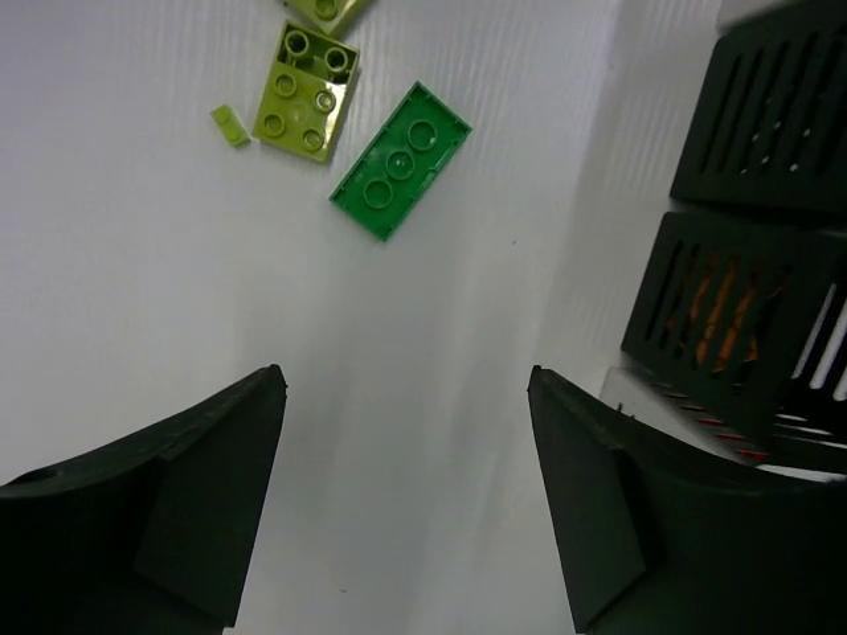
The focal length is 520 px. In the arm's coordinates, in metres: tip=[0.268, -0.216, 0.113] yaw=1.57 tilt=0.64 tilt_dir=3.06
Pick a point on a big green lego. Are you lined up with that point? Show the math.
Big green lego: at (425, 132)
Spot straight below the gripper: (399, 305)
Error right in the picture ≈ 0.013 m
Error up in the picture ≈ 0.079 m
Picture right, in the arm's axes = (cos(yaw), sin(yaw)) = (cos(1.57), sin(1.57)) = (0.001, 1.000)
Picture up, in the arm's axes = (-sin(yaw), cos(yaw)) = (-1.000, 0.001)
Move = error right * picture right + error up * picture up = 0.013 * (0.001, 1.000) + 0.079 * (-1.000, 0.001) = (-0.079, 0.013) m
Goal = tip + move = (0.268, -0.216) + (-0.079, 0.013) = (0.189, -0.203) m
Distance to move = sqrt((-0.079)^2 + 0.013^2) = 0.080 m
Lined up (within 0.02 m)? 0.080 >= 0.02, so no
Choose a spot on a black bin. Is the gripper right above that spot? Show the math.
Black bin: at (739, 318)
Spot straight below the gripper: (399, 305)
Error right in the picture ≈ 0.128 m
Error up in the picture ≈ 0.006 m (measured in the arm's xy plane; from this camera angle, the point appears below the landing spot)
Picture right, in the arm's axes = (cos(yaw), sin(yaw)) = (cos(1.57), sin(1.57)) = (0.001, 1.000)
Picture up, in the arm's axes = (-sin(yaw), cos(yaw)) = (-1.000, 0.001)
Move = error right * picture right + error up * picture up = 0.128 * (0.001, 1.000) + 0.006 * (-1.000, 0.001) = (-0.006, 0.128) m
Goal = tip + move = (0.268, -0.216) + (-0.006, 0.128) = (0.262, -0.088) m
Distance to move = sqrt((-0.006)^2 + 0.128^2) = 0.128 m
Lined up (within 0.02 m)? 0.128 >= 0.02, so no
